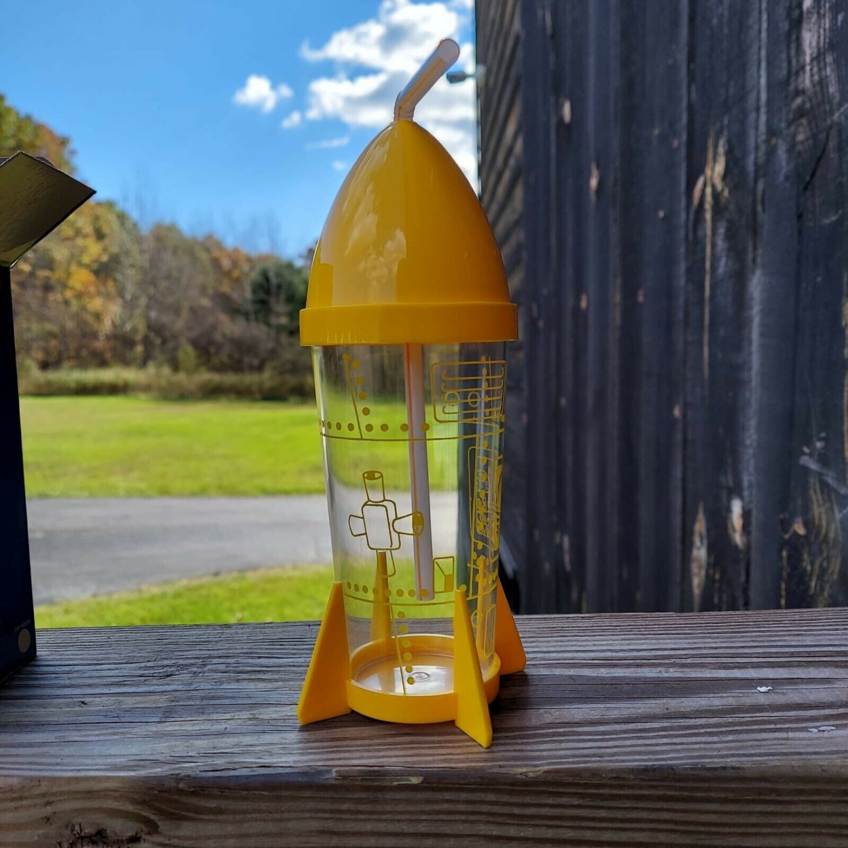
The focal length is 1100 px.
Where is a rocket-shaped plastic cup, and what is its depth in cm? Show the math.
Location: (409, 438)
Edge pixels: (415, 718), (435, 51)
Span in pixels = sqrt((435 - 415)**2 + (718 - 51)**2) = 667 px
True span ~ 27.6 cm
Depth = focal length * true span / span in pixels = 1100 * 27.6 / 667 = 45.5 cm
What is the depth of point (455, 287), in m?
0.440
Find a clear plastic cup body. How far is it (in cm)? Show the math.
Location: (413, 503)
Edge pixels: (413, 345), (415, 693)
Span in pixels = sqrt((415 - 413)**2 + (693 - 345)**2) = 348 px
True span ~ 14.6 cm
Depth = focal length * true span / span in pixels = 1100 * 14.6 / 348 = 46.1 cm
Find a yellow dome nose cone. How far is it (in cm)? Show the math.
Location: (407, 253)
Edge pixels: (402, 120), (409, 343)
Span in pixels = sqrt((409 - 402)**2 + (343 - 120)**2) = 223 px
True span ~ 8.9 cm
Depth = focal length * true span / span in pixels = 1100 * 8.9 / 223 = 43.9 cm
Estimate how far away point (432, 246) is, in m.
0.439
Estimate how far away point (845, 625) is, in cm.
47.4
